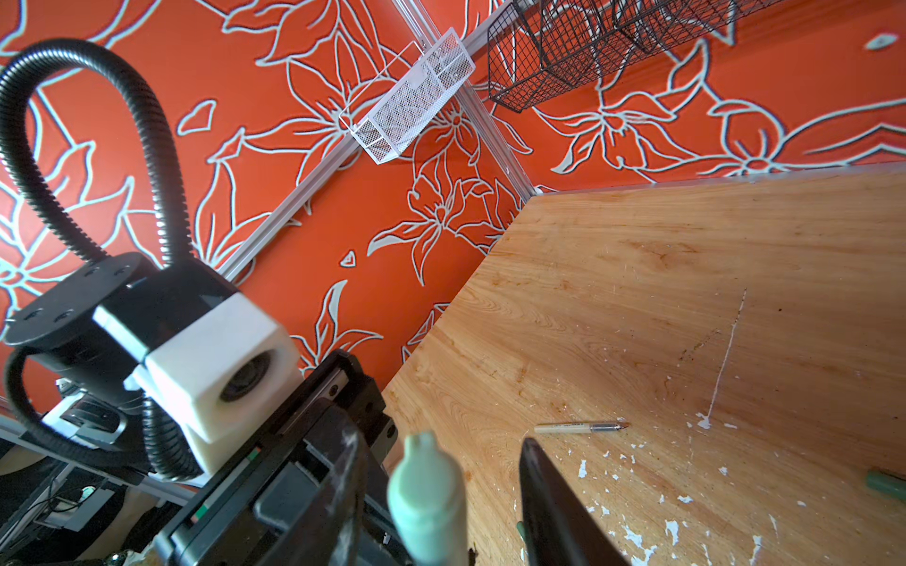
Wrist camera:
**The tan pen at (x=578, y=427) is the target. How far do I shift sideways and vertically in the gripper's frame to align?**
Right: 18.0 cm / down: 26.5 cm.

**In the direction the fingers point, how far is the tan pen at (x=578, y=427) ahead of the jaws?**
22.1 cm.

